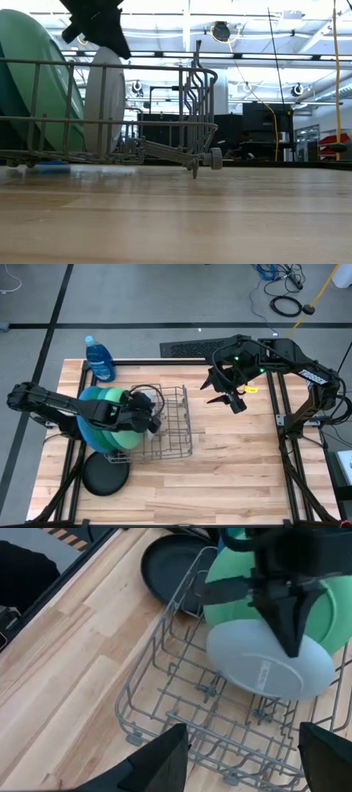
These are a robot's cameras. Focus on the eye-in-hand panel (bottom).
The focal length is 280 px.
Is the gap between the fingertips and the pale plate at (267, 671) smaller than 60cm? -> yes
